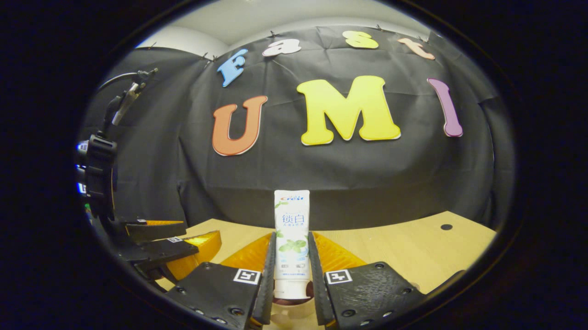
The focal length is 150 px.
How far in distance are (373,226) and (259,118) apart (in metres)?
0.666

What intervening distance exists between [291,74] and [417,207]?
83.6 cm

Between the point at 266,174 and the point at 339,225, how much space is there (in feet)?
1.130

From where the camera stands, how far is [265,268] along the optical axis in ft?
0.243

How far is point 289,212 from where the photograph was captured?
14.1 cm

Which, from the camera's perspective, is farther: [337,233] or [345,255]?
[337,233]

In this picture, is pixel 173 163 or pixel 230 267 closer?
pixel 230 267

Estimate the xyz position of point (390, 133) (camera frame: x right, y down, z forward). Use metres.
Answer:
(0.325, -0.136, 0.412)

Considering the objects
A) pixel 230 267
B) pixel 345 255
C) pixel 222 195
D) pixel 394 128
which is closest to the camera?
pixel 230 267

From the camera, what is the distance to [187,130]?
680 millimetres

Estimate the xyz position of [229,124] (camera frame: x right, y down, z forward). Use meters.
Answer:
(-0.311, -0.236, 0.619)

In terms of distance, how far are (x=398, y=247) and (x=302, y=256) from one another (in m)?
0.400

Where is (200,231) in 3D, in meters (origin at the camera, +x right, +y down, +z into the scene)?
(-0.388, 0.292, 0.449)

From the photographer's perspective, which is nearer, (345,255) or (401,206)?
(345,255)

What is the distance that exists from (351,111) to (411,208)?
1.539 ft

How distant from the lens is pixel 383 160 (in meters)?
0.423

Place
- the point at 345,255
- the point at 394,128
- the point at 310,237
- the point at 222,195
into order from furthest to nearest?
the point at 222,195 > the point at 394,128 > the point at 310,237 > the point at 345,255

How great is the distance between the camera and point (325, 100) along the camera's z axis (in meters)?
0.493

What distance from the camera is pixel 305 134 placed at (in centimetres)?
51.3

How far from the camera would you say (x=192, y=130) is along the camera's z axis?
672 mm

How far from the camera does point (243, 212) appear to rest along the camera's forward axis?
55.5 centimetres

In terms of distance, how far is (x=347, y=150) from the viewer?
46.6 cm

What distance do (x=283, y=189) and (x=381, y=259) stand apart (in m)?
0.412
